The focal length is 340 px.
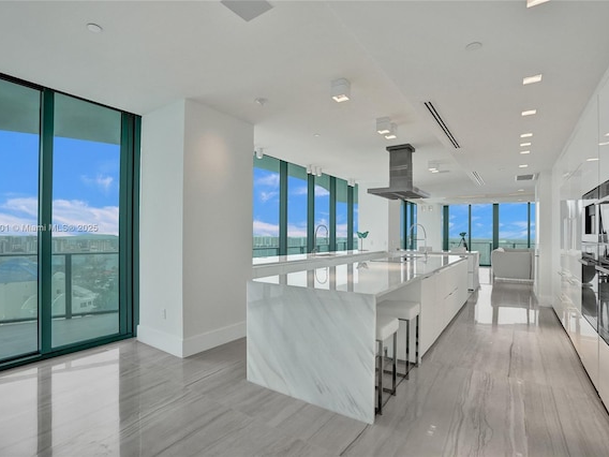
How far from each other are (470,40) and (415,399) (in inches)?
97.5

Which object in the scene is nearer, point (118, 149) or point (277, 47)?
point (277, 47)

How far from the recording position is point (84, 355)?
3.49 metres

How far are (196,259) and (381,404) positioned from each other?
2.33 meters

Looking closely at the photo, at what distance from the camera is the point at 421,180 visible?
27.7 ft

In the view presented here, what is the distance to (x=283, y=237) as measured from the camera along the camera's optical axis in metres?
6.83

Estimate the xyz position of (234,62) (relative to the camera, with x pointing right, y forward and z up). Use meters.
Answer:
(-0.58, 2.79, 1.36)

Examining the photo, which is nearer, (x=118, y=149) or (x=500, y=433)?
(x=500, y=433)

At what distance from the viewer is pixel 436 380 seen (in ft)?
9.59

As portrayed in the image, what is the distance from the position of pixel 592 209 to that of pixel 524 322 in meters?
2.96

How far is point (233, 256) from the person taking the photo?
413 cm

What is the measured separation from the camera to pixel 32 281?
3363 millimetres

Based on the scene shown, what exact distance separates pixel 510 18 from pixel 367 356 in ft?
7.05

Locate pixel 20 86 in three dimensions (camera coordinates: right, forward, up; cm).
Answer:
(-271, 324, 136)

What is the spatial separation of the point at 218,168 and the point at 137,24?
70.8 inches

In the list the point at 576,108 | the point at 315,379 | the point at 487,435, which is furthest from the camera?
the point at 576,108

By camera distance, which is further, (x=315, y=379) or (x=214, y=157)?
(x=214, y=157)

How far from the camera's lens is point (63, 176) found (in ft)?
11.8

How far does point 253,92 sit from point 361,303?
2316mm

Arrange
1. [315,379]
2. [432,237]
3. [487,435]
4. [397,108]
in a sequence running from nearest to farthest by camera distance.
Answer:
[487,435], [315,379], [397,108], [432,237]

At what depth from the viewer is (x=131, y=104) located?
3.70 m

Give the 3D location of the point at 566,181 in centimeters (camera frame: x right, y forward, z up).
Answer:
(307, 400, 55)

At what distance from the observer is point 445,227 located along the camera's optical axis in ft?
50.7
